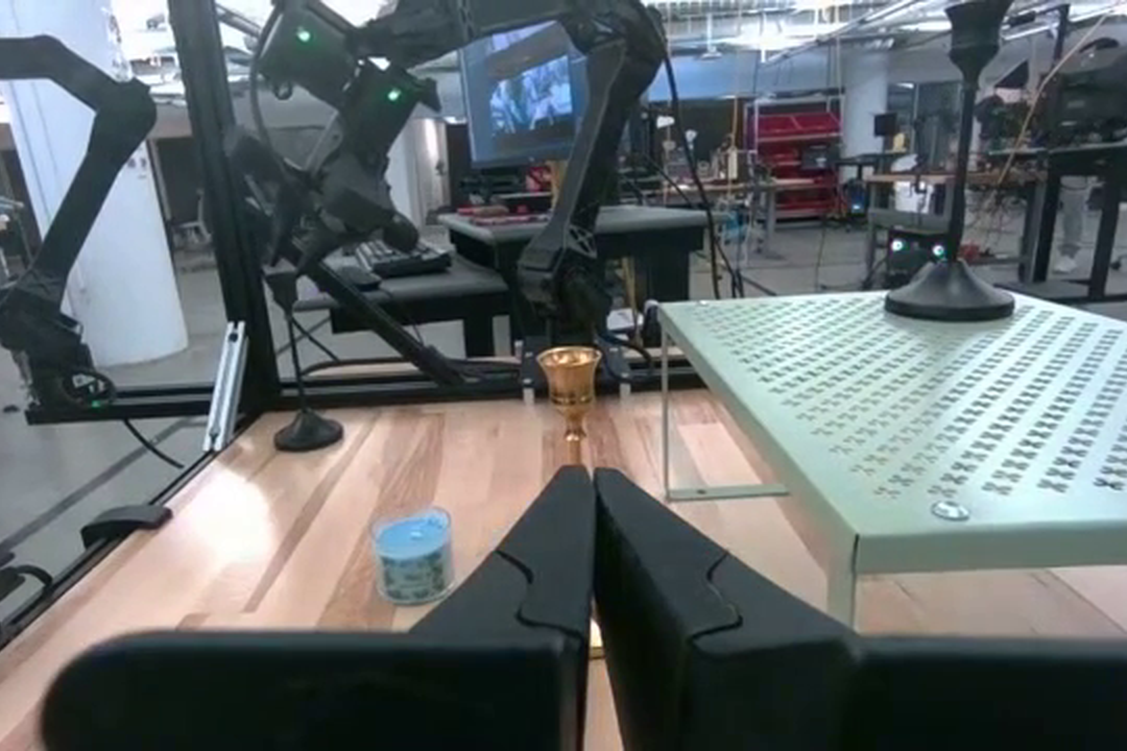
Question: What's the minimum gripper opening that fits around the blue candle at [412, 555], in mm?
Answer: Something like 45 mm.

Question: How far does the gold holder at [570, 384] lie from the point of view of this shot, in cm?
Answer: The depth is 33.1 cm.

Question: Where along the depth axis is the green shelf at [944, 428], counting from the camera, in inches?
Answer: The camera is 9.7 in from the green shelf at [944, 428].

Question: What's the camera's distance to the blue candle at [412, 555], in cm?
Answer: Looks like 40.1 cm.

